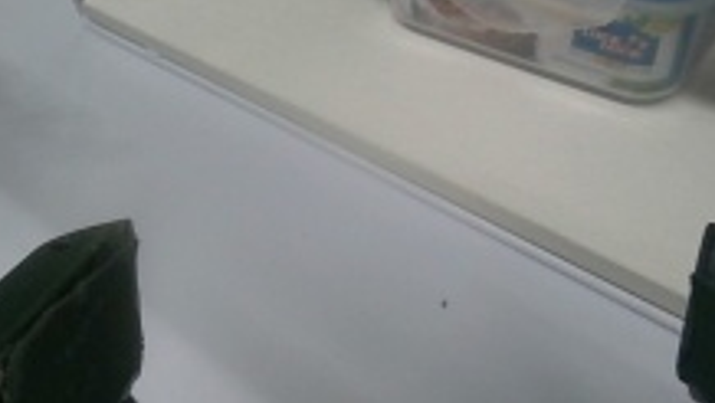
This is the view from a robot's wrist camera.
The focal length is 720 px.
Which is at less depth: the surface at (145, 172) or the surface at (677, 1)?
Closer: the surface at (677, 1)
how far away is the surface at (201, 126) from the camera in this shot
Roughly 28.0 centimetres.
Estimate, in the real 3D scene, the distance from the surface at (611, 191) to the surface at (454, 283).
Approximately 5.5 centimetres.
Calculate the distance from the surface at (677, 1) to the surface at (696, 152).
Best guess: 4.8 centimetres.
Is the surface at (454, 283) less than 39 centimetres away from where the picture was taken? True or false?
true
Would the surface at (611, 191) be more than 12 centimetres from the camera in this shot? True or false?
true
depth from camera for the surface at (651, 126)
It's 23.4 centimetres away.
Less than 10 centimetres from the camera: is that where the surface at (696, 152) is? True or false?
false
